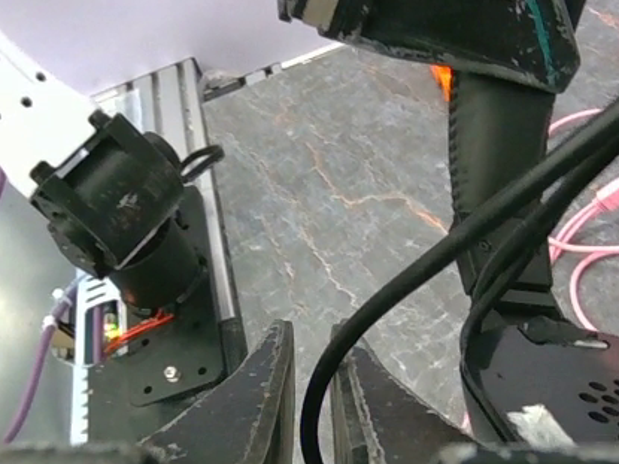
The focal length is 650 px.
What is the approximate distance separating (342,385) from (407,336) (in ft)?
1.04

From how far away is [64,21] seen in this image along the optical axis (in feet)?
2.18

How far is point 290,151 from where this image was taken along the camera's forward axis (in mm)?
569

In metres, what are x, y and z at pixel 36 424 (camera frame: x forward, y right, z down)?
(0.457, -0.195, 0.138)

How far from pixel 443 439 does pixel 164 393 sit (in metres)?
0.38

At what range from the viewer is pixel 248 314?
0.47 metres

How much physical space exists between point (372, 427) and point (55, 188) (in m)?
0.33

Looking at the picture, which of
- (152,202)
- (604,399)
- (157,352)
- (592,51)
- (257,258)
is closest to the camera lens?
(604,399)

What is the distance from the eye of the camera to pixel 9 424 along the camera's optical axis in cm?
46.2

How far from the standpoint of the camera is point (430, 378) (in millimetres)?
393

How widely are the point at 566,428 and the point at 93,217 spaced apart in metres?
0.31

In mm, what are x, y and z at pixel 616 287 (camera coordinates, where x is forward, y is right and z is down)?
(397, 192, 35)

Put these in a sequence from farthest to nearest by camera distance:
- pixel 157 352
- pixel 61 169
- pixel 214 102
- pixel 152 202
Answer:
pixel 214 102
pixel 157 352
pixel 152 202
pixel 61 169

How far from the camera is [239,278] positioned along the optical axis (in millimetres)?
492

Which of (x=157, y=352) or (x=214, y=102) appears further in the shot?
(x=214, y=102)

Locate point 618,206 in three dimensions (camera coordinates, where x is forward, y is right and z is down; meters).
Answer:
(0.433, 0.209, -0.017)

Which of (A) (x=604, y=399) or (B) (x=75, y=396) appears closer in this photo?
(A) (x=604, y=399)

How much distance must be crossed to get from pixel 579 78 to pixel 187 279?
0.35 m

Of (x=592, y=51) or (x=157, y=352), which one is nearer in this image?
(x=157, y=352)

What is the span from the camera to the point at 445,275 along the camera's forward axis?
17.24 inches

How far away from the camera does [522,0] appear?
0.611ft

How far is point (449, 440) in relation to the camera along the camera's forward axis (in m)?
0.08
